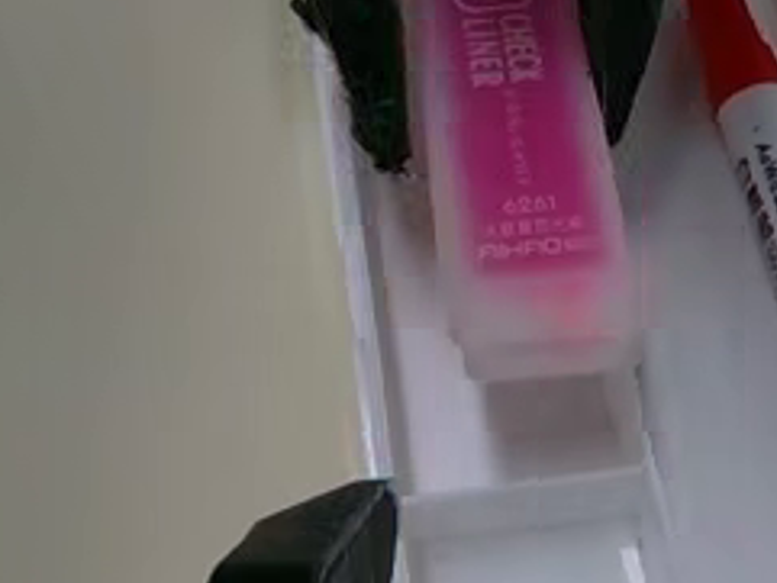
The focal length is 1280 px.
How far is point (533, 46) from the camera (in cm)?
18.7
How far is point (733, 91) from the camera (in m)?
0.221
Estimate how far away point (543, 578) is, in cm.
18.7
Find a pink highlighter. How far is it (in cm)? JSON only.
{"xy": [533, 275], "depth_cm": 17.1}
